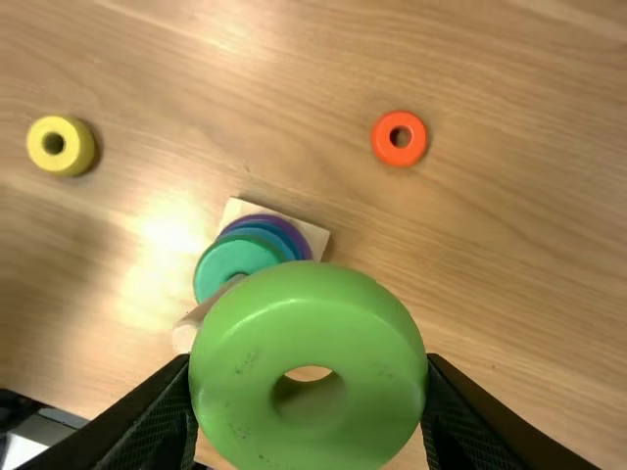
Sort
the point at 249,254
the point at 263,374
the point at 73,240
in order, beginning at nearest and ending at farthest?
1. the point at 263,374
2. the point at 249,254
3. the point at 73,240

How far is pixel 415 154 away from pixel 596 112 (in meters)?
0.154

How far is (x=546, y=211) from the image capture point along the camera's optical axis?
0.309 metres

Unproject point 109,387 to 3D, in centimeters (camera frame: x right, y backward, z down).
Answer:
(-17.4, -33.1, 13.3)

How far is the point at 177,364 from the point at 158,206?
25.7 cm

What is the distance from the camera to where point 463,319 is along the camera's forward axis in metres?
0.318

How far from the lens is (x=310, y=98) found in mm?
307

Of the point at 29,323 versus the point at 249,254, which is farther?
the point at 29,323

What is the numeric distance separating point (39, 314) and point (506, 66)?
0.444 meters

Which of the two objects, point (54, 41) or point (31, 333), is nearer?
point (54, 41)

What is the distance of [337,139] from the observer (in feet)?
1.014

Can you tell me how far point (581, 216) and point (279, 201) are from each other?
9.77 inches

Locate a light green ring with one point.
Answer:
(309, 328)

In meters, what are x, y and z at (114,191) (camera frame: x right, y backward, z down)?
(-0.162, -0.318, -0.038)

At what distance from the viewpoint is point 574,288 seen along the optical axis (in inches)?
12.36

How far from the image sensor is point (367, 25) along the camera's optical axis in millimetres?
301

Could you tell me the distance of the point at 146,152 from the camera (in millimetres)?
314

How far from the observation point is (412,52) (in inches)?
11.88
